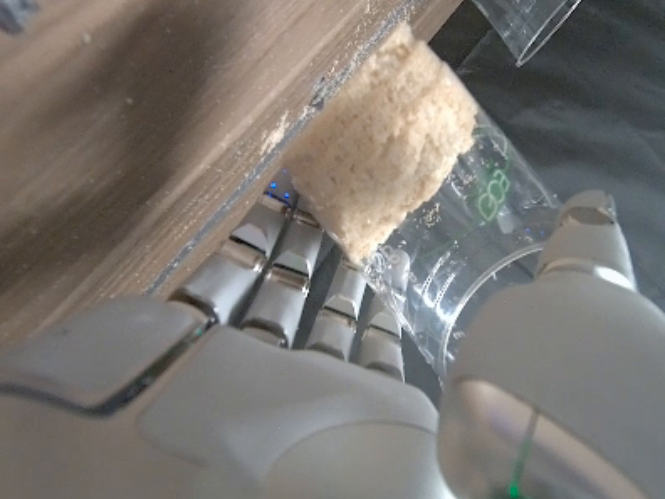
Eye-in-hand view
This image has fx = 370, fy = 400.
Prompt: How far into the scene is the point at (27, 333), counting from the camera (cm)? Tell me briefly.
Response: Its depth is about 17.2cm.

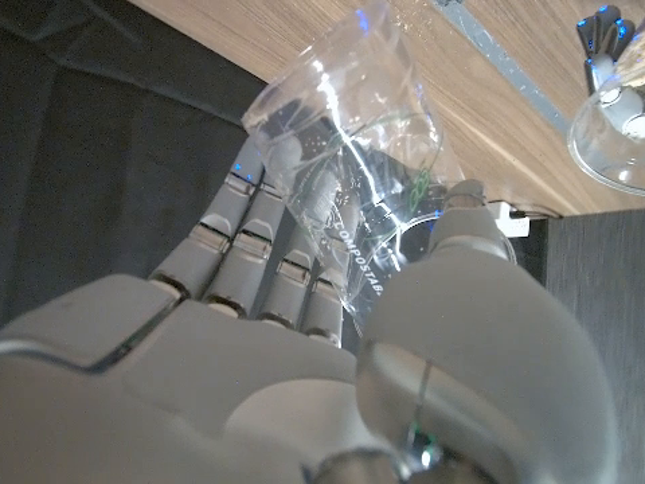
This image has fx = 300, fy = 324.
Prompt: How far into the scene is the point at (66, 265), counting from the camera (cm)? Tell me briefly.
Response: Its depth is about 36.3cm.

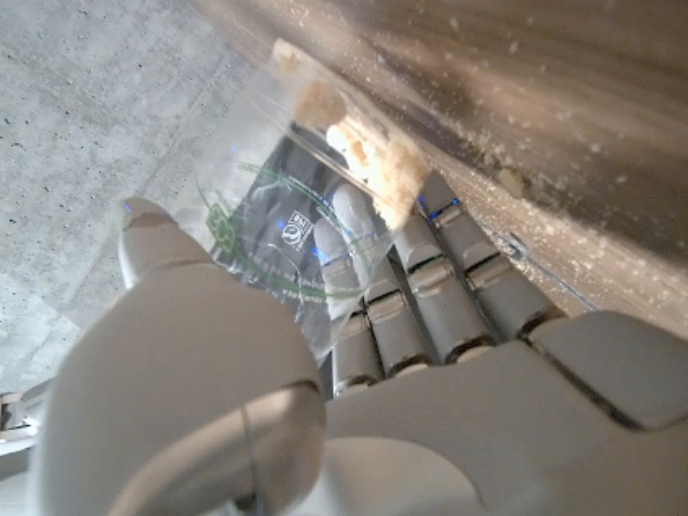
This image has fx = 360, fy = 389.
Prompt: How far into the scene is the point at (34, 90), counting from the camera (cm)? Tell me briefly.
Response: Its depth is about 69.5cm.

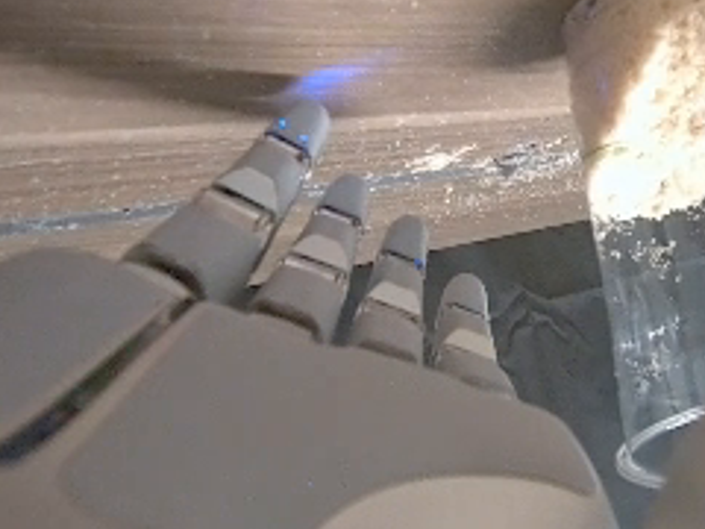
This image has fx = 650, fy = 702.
Prompt: How far into the scene is the point at (527, 233), counting from the camera (cm)? Tell me briefly.
Response: Its depth is about 68.5cm.

